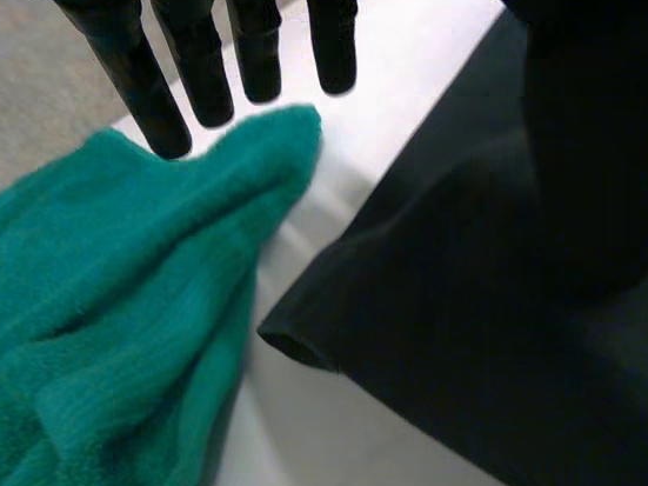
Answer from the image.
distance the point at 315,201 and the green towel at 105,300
4.3 in
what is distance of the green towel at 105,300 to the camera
8.6 in
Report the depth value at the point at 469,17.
11.7 in
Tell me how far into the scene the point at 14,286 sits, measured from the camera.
10.1 in
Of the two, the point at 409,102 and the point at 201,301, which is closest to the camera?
The point at 201,301
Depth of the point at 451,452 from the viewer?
4.8 in
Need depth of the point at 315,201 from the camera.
9.0 in
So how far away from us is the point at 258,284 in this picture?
8.1 in
